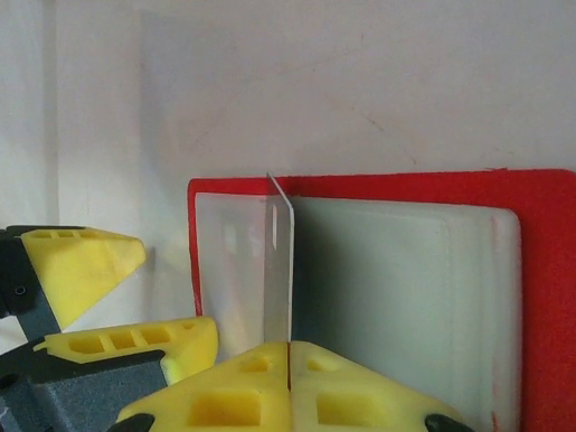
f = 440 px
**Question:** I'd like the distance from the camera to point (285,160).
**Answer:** 14.3cm.

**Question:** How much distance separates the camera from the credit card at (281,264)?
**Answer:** 13.3cm.

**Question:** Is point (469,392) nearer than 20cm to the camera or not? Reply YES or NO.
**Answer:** YES.

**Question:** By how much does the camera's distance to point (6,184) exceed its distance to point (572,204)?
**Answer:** 51.4cm.

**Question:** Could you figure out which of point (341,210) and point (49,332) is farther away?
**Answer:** Point (49,332).

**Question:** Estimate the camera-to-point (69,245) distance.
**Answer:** 23.1cm.

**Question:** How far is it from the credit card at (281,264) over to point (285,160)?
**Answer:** 3.4cm.

